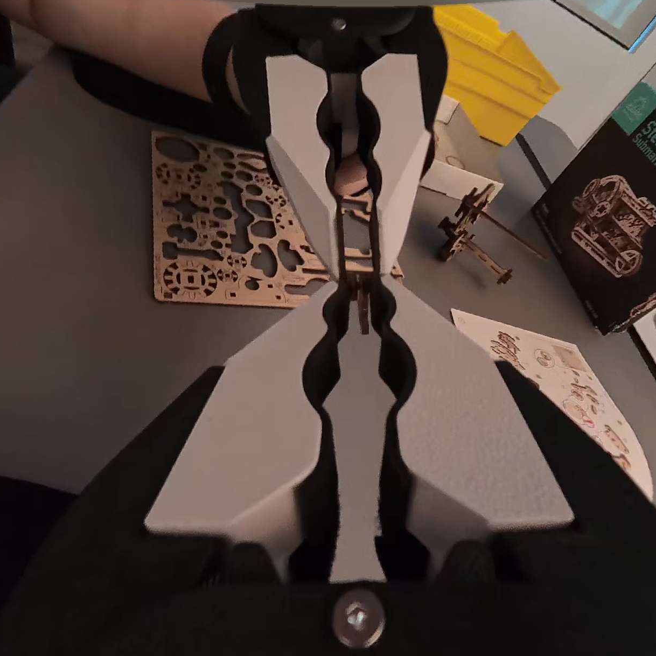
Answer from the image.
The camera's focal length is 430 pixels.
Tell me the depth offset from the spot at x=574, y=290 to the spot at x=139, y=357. -22 cm
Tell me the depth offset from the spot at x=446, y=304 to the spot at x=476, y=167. 15 cm
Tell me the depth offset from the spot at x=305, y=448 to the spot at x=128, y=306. 17 cm
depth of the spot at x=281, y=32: 19 cm
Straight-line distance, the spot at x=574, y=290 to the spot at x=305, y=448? 47 cm
